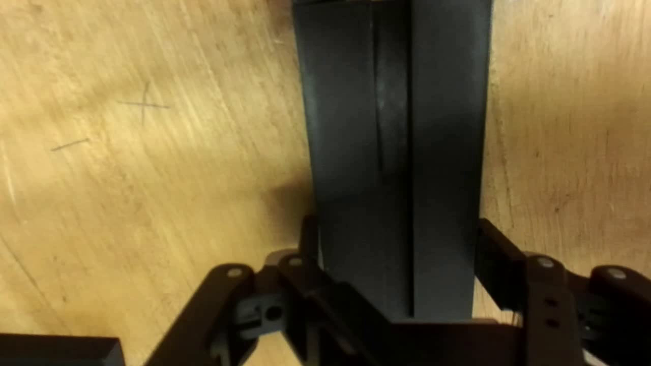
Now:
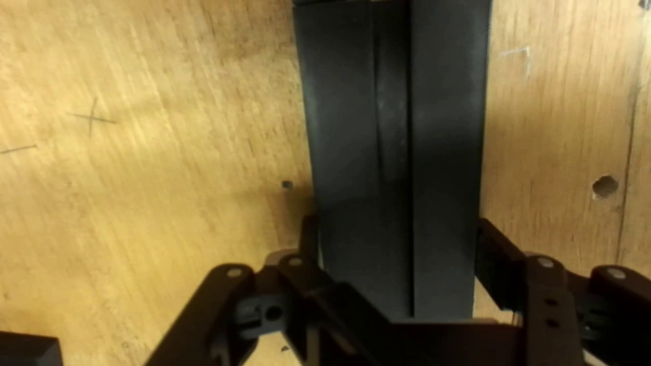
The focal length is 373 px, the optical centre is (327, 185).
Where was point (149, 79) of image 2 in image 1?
[202, 57]
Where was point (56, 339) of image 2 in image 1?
[117, 339]
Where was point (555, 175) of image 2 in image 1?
[633, 121]
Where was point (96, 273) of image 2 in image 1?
[155, 267]
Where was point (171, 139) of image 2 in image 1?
[227, 120]
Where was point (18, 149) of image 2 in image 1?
[69, 145]
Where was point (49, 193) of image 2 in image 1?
[104, 189]
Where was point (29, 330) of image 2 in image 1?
[90, 332]
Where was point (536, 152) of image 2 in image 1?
[613, 98]
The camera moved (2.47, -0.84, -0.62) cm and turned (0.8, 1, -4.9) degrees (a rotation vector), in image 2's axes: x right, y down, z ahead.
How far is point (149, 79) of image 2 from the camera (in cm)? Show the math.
Match in image 1: (202, 57)
Lens distortion: small
Corrected for the turn = (202, 57) rotated by (-0.8, -1, 4.9) degrees = (207, 52)
Shift in x = 207 − 149 = 58 px
Pixels from centre = 207 − 327 = -120 px
Depth = (focal length × move right − pixels from centre × move ahead) / shift = (373 × 2.47 − (-120) × (-0.62)) / 58 = (921.31 − 74.4) / 58 = 846.91 / 58 = 14.6 cm
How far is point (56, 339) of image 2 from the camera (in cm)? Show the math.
Match in image 1: (117, 339)
Lens distortion: small
Corrected for the turn = (117, 339) rotated by (-0.8, -1, 4.9) degrees = (94, 328)
Shift in x = 94 − 56 = 38 px
Pixels from centre = 94 − 327 = -233 px
Depth = (focal length × move right − pixels from centre × move ahead) / shift = (373 × 2.47 − (-233) × (-0.62)) / 38 = (921.31 − 144.46) / 38 = 776.85 / 38 = 20.4 cm
